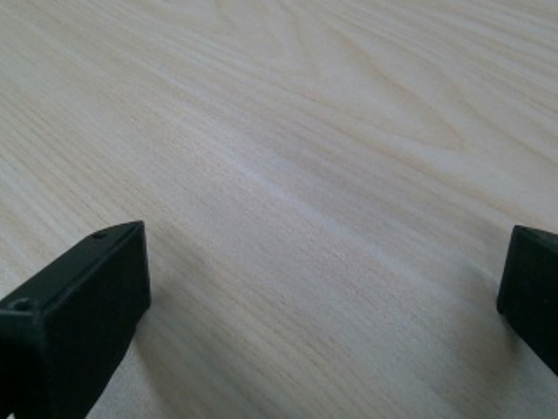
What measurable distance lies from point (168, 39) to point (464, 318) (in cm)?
13.9

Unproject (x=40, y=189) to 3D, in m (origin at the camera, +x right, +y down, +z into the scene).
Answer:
(-0.072, -0.006, 0.116)

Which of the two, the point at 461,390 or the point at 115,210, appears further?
the point at 115,210

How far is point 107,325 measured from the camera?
0.068 meters

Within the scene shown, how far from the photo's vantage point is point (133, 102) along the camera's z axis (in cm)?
13.1

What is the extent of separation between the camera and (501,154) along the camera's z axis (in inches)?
4.69

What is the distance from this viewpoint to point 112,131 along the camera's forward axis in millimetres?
126

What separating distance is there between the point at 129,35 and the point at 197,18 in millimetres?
27

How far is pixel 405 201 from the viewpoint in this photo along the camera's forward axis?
0.112 m

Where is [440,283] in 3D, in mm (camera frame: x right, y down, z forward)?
(43, 20, 100)

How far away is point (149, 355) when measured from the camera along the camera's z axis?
0.306 ft

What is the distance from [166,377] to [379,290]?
57 mm

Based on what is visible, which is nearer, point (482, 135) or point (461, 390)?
point (461, 390)

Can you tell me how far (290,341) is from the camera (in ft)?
0.309

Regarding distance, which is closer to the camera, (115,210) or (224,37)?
(115,210)

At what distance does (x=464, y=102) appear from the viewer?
0.426 feet

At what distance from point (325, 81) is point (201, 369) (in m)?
0.101
